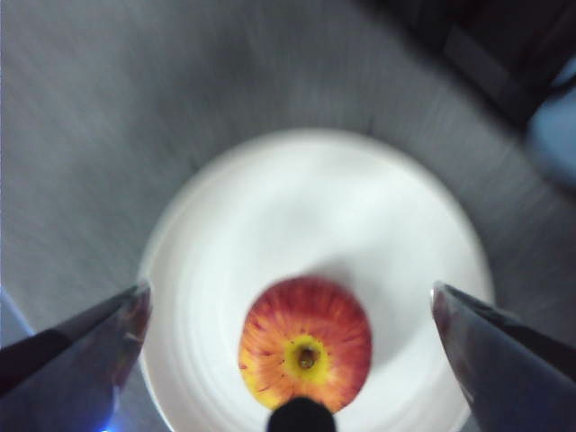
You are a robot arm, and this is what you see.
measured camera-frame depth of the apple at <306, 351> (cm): 18.6
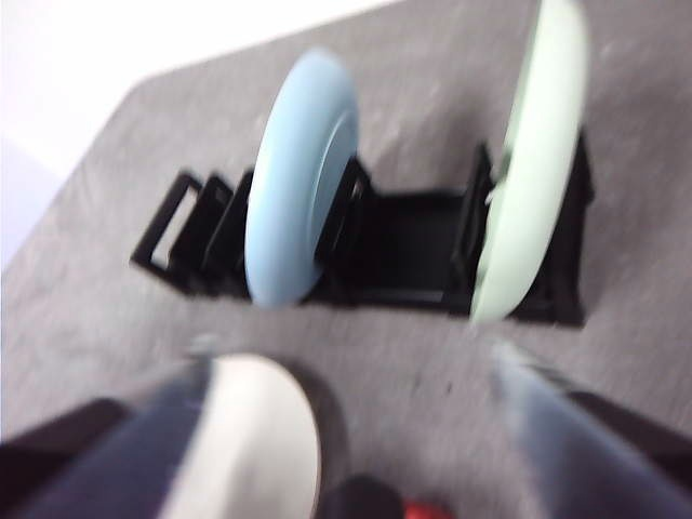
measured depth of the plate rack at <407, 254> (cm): 42.0
